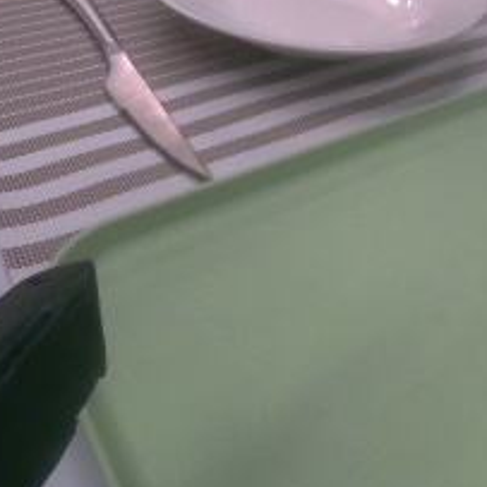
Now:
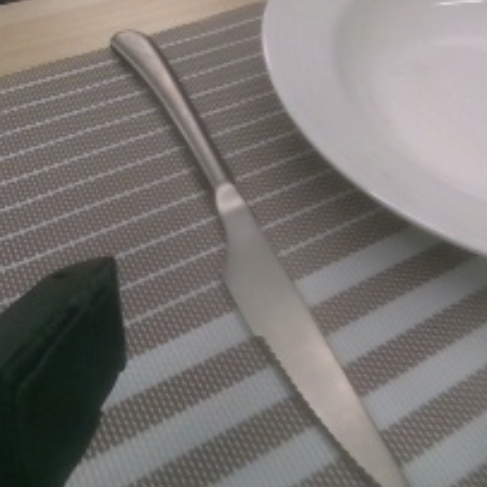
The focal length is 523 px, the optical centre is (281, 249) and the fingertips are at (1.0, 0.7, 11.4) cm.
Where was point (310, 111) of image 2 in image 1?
out of view
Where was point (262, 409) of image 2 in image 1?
[123, 141]
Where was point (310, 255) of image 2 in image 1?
[167, 79]
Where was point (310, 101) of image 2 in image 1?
out of view
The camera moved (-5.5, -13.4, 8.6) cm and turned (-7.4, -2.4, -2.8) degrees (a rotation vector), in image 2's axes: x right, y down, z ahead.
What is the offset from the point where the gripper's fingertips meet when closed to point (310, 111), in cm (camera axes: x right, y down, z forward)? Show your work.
Same point in image 1: out of view, so can't triangulate
Depth by eye ≈ 18.0 cm
Right of the camera = (x − centre x) × depth / focal length = (310 − 281) × 18.0 / 523 = 1.0 cm
Down from the camera = (y − centre y) × depth / focal length = (111 − 249) × 18.0 / 523 = -4.7 cm
From the fingertips = (right, down, depth) − fingertips = (1.0, -4.7, 18.0) − (1.0, 0.7, 11.4) = (0.0, -5.4, 6.6) cm
Between the fingers? no
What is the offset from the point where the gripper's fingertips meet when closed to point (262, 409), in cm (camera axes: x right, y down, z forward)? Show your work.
Same point in image 1: (123, 141)
Lens distortion: small
Corrected for the turn = (123, 141) rotated by (7.4, 2.4, 2.8) degrees = (149, 63)
Disparity in y = 63 − 409 = -346 px
Pixels from centre = 63 − 249 = -186 px
Depth = (focal length × move down − pixels from centre × move ahead) / disparity = (523 × (-13.4) − (-186) × 8.6) / (-346) = (-7008.2 − (-1599.6)) / (-346) = -5408.6 / (-346) = 15.6 cm
Right of the camera = (x − centre x) × depth / focal length = (262 − 281) × 15.6 / 523 = -0.6 cm
Down from the camera = (y − centre y) × depth / focal length = (409 − 249) × 15.6 / 523 = 4.8 cm
From the fingertips = (right, down, depth) − fingertips = (-0.6, 4.8, 15.6) − (1.0, 0.7, 11.4) = (-1.6, 4.1, 4.2) cm
Between the fingers? no
